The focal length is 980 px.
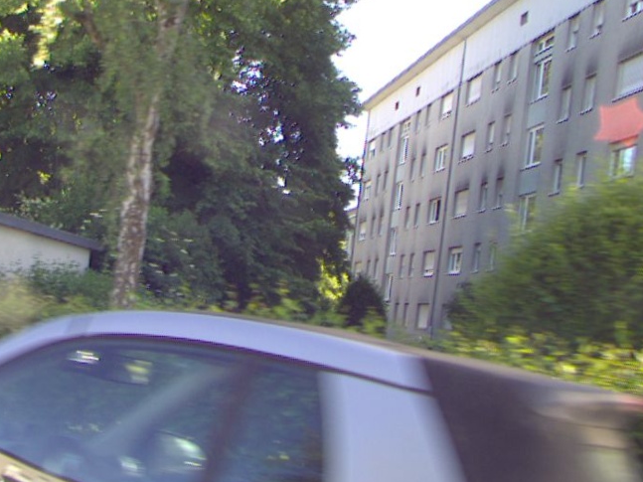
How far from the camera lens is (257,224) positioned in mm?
28297

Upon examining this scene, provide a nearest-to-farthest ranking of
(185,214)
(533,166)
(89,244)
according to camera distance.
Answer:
(89,244), (185,214), (533,166)

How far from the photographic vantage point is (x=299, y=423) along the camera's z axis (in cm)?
202

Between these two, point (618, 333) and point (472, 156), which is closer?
point (618, 333)

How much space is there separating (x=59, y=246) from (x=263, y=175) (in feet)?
25.5

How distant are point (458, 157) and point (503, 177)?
6.21 m

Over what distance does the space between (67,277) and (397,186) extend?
4617cm

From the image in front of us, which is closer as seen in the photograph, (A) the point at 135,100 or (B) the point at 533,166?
(A) the point at 135,100

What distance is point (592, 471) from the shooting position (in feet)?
6.24

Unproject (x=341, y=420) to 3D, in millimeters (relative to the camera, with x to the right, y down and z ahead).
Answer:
(34, 340, 1955)

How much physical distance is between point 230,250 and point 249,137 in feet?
13.2

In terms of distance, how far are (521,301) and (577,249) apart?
0.51m

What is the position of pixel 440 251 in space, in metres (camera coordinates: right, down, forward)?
(5.66, 0.60, 51.40)

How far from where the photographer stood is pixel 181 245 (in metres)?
22.0

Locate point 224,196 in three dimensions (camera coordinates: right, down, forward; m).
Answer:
(-2.55, -1.12, 25.37)

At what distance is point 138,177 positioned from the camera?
498 inches

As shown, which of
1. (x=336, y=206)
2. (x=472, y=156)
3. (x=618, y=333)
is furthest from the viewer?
(x=472, y=156)

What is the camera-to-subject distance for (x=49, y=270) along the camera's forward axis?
1857cm

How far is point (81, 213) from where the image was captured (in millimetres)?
20973

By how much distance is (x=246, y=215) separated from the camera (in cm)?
2739

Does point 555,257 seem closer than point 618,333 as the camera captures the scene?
No

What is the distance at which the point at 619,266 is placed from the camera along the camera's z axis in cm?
709

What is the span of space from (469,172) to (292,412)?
156ft
